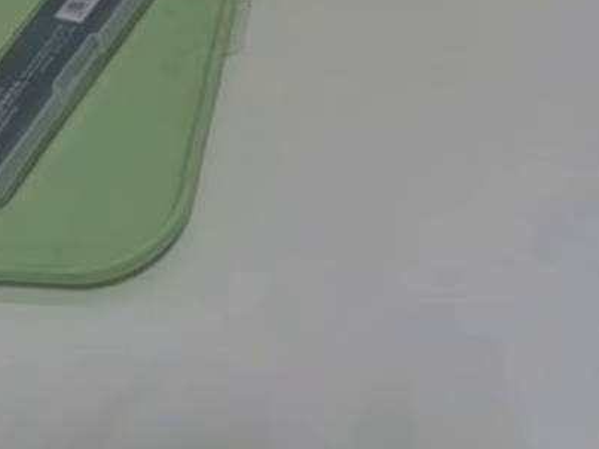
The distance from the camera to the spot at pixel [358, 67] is 0.358 metres.
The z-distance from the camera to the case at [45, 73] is 0.351 metres.
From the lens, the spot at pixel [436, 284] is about 0.301 metres away.
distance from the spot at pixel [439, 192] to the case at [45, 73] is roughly 0.149 metres
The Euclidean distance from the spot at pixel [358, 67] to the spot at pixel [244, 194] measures 0.068 metres.
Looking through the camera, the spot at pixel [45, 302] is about 0.313 metres away.
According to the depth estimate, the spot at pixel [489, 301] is 0.296 metres from the camera.
